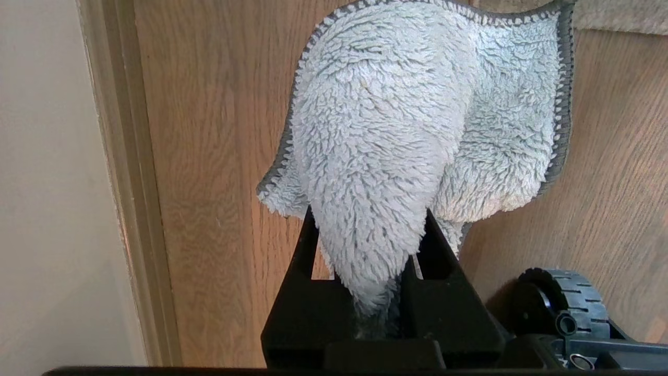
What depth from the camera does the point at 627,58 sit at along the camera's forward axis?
421 mm

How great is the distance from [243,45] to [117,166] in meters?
0.211

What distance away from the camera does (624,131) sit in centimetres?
45.9

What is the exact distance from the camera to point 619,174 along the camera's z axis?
1.587ft

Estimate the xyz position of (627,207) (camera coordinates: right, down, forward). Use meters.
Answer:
(0.442, 0.021, 0.504)

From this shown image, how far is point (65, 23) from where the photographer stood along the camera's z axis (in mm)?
319

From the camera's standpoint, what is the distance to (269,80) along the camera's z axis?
43.5cm

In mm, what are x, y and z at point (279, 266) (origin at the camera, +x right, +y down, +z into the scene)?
(-85, 117, 549)

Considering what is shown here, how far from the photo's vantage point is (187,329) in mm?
601

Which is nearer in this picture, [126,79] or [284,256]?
[126,79]

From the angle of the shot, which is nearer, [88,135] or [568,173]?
[88,135]

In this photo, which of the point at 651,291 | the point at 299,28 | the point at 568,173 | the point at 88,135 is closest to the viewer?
the point at 88,135

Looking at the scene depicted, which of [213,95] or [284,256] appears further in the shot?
[284,256]

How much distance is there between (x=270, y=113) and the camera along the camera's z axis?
0.453 metres

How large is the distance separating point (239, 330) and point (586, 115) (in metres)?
0.632

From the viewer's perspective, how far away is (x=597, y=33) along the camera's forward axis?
0.410 m

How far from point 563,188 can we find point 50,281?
644 millimetres

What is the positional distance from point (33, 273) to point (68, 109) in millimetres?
158

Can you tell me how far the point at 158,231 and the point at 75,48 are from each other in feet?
0.856

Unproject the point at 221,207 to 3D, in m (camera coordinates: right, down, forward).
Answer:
(-0.166, 0.021, 0.506)

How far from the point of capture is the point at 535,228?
0.519 m

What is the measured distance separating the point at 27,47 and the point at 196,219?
28.5 cm

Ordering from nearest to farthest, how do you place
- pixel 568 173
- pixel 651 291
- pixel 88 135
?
pixel 88 135 → pixel 568 173 → pixel 651 291
